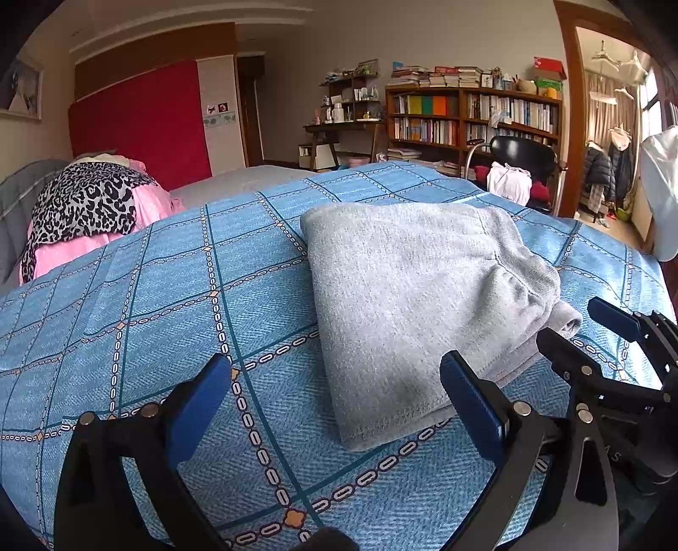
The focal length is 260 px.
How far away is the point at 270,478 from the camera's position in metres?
0.120

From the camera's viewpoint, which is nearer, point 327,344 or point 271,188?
point 327,344

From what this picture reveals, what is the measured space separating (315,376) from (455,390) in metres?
0.122

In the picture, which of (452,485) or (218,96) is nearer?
(452,485)

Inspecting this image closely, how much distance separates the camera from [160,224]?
1.496ft

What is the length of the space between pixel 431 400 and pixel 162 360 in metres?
0.232

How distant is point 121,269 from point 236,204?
28.1 centimetres

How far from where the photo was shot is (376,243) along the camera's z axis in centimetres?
21.5

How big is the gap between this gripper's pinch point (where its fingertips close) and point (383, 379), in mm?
32

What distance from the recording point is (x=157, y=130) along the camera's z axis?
7.272ft

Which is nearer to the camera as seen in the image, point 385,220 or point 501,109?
point 385,220

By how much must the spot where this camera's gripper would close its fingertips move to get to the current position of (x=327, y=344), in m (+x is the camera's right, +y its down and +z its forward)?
(-0.005, 0.007, 0.031)

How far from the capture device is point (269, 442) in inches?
5.61

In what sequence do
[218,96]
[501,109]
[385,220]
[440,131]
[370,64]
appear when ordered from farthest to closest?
[218,96]
[370,64]
[440,131]
[501,109]
[385,220]

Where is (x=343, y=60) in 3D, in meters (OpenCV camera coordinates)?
(0.097, -2.735, 2.422)

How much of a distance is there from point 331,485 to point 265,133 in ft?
18.569

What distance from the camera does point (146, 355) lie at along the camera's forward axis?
0.205m

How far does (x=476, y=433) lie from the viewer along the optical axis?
0.067m

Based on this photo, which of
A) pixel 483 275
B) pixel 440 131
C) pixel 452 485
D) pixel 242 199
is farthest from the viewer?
pixel 440 131

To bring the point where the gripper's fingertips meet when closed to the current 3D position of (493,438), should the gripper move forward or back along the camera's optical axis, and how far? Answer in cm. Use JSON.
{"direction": "back", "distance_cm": 7.5}

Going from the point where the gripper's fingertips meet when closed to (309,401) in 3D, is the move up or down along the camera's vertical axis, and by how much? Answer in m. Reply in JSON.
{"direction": "down", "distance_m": 0.052}

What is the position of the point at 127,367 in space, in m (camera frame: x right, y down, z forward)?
(-0.210, 0.090, 0.189)

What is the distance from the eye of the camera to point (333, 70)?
2605mm

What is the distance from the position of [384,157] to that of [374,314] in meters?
2.608

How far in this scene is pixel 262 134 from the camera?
473.6 centimetres

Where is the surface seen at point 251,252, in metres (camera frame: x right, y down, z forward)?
(-0.124, -0.038, 0.369)

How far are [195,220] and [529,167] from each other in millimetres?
1595
